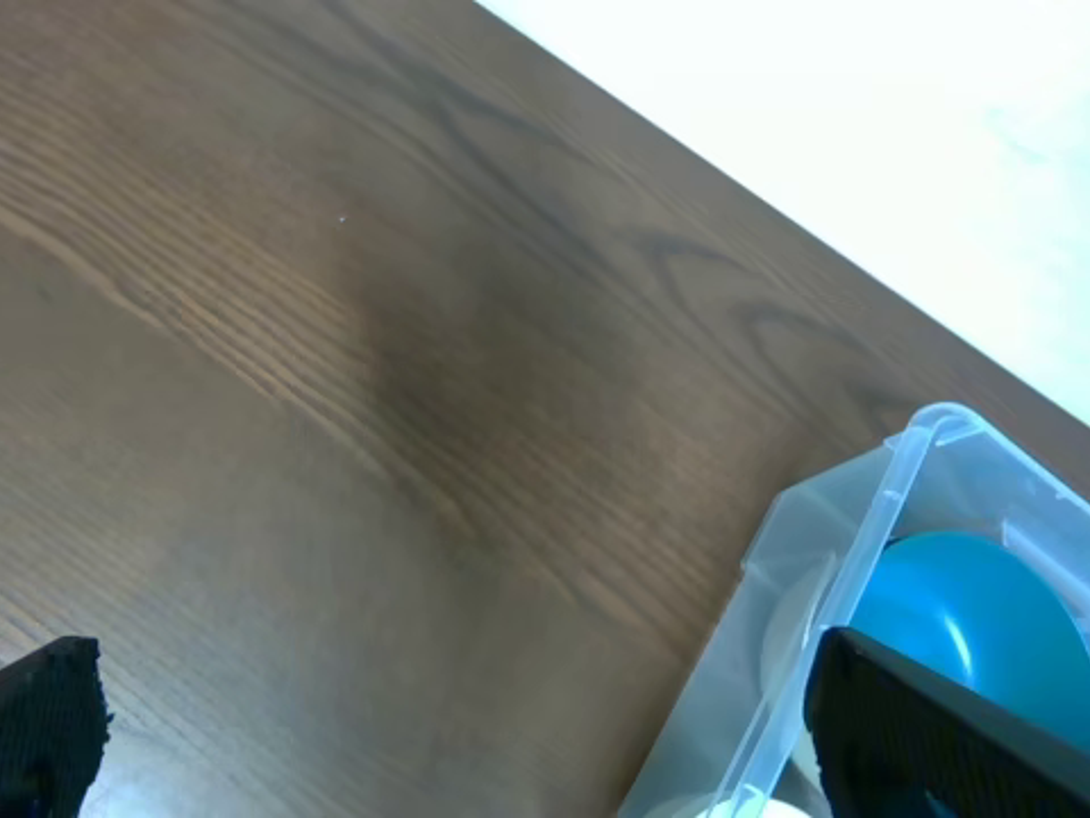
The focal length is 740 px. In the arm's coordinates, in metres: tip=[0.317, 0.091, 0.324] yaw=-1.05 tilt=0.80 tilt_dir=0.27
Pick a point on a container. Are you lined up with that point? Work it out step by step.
Container: at (948, 478)
Going straight down, the gripper lands at: (284, 650)
Error right in the image ≈ 0.350 m
Error up in the image ≈ 0.093 m
Image right, in the arm's axes = (cos(yaw), sin(yaw)) = (cos(-1.05), sin(-1.05)) = (0.498, -0.867)
Image up, in the arm's axes = (-sin(yaw), cos(yaw)) = (0.867, 0.498)
Move = error right × image right + error up × image up = 0.350 × (0.498, -0.867) + 0.093 × (0.867, 0.498) = (0.255, -0.257) m
New position = tip + move = (0.317, 0.091) + (0.255, -0.257) = (0.572, -0.166) m
Length of the move = √(0.255² + (-0.257)²) = 0.362 m
Lined up (within 0.02 m)? 0.362 ≥ 0.02, so no
